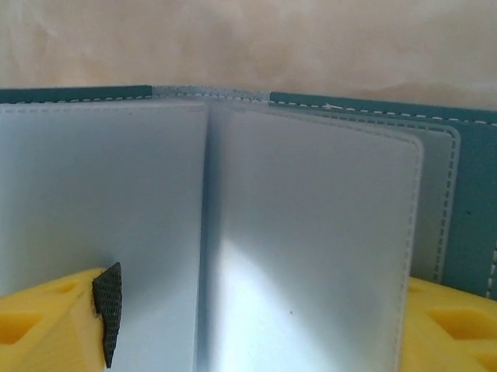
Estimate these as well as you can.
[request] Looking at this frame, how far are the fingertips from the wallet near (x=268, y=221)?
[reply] I estimate 2.2 cm.
